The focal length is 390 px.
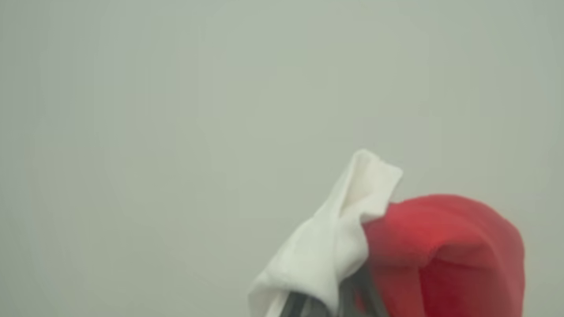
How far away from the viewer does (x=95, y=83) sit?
79.0cm

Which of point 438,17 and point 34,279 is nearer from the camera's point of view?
point 438,17

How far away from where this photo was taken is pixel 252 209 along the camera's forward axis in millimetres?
742

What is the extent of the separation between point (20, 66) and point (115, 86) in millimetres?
191

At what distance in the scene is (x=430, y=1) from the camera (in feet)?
2.183

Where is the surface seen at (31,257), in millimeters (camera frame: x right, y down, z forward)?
(-516, 205, 830)

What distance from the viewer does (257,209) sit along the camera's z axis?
0.740 metres

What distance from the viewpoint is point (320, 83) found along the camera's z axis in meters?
0.711

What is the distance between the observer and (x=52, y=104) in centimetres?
80.6

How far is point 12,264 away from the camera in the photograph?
838 millimetres

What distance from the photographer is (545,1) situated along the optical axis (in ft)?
2.052

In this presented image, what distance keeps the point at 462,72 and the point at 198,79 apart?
459mm

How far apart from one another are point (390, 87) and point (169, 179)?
44.0 centimetres

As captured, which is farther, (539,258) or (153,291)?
(153,291)

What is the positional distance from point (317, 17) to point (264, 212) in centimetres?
35.0

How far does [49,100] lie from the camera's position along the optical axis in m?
0.807

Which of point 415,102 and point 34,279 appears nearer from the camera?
point 415,102

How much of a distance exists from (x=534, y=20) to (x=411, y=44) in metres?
0.199

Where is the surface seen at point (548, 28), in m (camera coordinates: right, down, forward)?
(0.430, -0.214, 0.626)

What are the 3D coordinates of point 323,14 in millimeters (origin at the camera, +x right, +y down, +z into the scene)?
(70, -239, 706)

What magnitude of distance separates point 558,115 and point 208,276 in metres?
0.698
